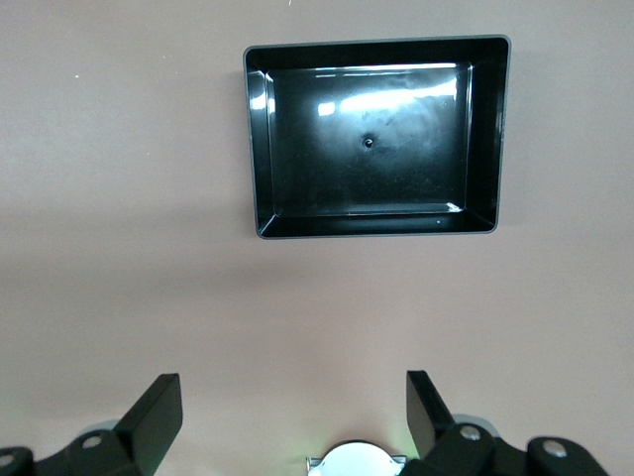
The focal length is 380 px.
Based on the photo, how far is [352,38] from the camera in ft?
1.783

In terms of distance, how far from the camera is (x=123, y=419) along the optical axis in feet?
0.380

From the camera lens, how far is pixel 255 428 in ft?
2.363

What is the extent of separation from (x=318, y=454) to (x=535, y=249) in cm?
53.9

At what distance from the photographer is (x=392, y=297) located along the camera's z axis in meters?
0.639

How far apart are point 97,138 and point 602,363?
912 millimetres

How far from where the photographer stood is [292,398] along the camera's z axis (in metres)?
0.699

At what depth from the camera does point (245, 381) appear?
2.278 feet

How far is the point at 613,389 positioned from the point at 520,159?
444 millimetres

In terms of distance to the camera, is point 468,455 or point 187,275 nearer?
point 468,455

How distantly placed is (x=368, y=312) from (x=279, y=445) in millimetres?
322

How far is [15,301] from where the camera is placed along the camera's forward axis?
0.673 meters

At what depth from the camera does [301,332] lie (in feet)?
2.177

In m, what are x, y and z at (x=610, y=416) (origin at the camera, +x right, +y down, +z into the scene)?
(0.516, 0.313, 0.674)

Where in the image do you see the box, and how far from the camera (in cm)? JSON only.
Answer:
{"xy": [477, 139], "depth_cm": 54.6}

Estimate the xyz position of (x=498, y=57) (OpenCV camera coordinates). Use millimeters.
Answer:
(224, -228, 475)

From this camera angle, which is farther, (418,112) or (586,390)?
(586,390)

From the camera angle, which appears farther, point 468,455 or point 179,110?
point 179,110
